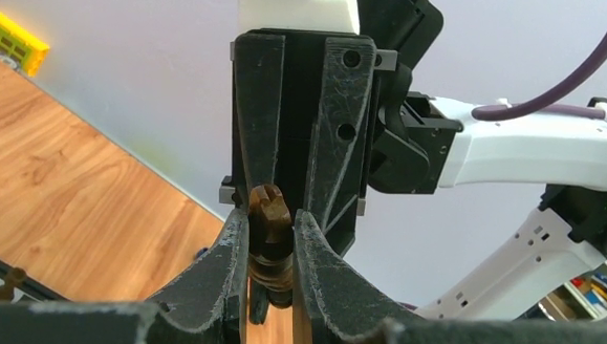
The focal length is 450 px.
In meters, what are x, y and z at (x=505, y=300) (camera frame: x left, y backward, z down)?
(-0.202, -0.465, 0.129)

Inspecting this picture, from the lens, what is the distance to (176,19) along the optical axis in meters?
0.673

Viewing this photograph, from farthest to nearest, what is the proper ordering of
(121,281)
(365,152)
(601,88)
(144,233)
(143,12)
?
(601,88), (143,12), (144,233), (121,281), (365,152)

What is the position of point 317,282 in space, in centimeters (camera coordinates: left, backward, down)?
(-0.3, -8.9, 2.2)

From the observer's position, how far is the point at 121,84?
0.708m

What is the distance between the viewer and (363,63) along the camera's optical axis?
199 mm

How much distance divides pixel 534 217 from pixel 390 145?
0.249 metres

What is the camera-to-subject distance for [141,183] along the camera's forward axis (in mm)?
622

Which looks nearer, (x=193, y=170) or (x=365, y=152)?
(x=365, y=152)

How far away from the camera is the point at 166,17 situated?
0.671 meters

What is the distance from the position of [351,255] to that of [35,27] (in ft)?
2.137

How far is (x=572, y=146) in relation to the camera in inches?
14.64

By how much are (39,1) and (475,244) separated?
32.72 inches

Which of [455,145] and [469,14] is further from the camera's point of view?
[469,14]

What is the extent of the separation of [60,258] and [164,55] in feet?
1.232

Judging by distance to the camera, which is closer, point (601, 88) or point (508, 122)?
point (508, 122)

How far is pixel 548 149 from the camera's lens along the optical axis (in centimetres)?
36.9

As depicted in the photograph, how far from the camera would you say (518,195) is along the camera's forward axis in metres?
0.805

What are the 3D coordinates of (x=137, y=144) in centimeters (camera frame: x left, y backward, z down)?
(27.9, -74.8, -4.7)

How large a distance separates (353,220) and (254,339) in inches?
14.55

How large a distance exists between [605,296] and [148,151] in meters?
3.755

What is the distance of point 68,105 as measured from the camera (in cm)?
71.8

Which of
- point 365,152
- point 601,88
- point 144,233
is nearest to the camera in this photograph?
point 365,152
